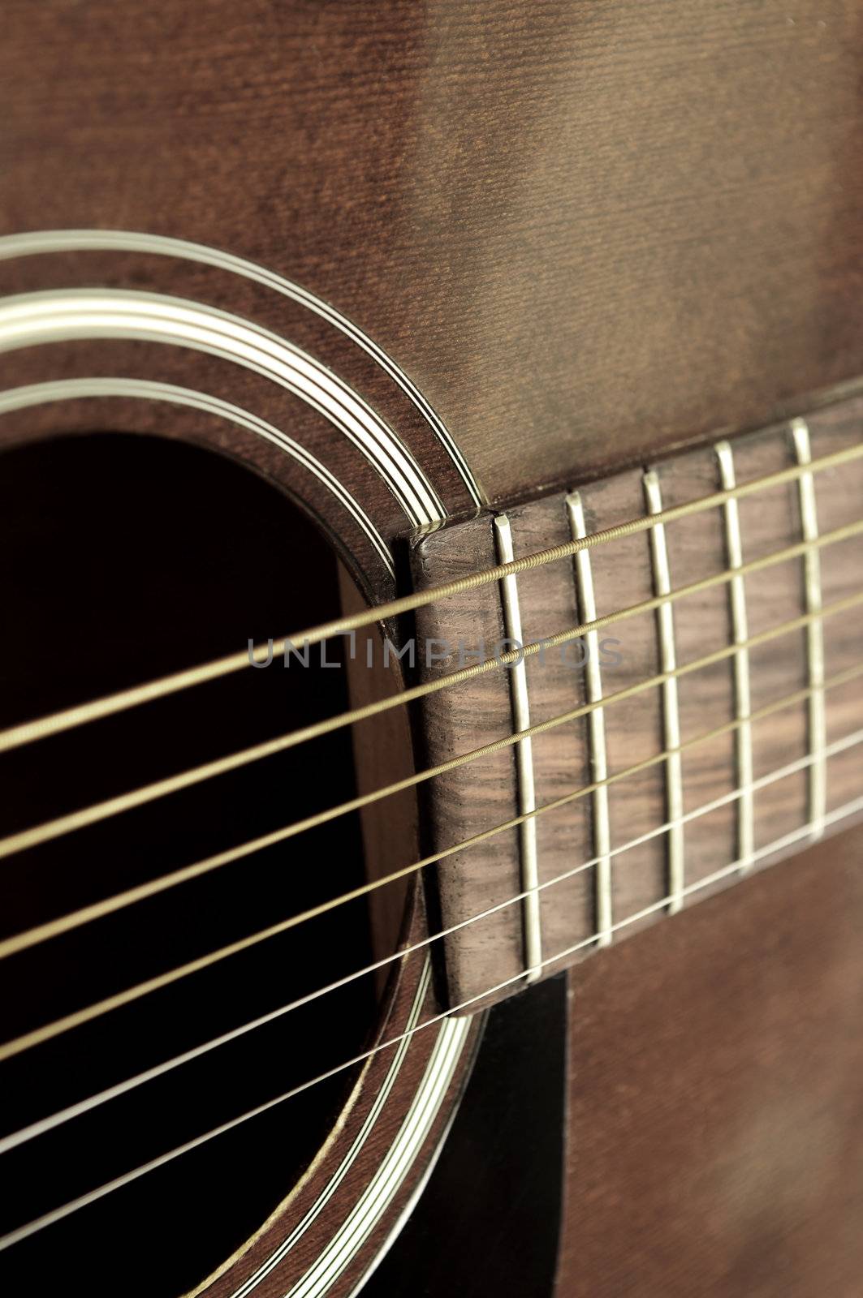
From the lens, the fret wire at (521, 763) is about 21 centimetres away.
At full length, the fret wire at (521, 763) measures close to 5 centimetres.
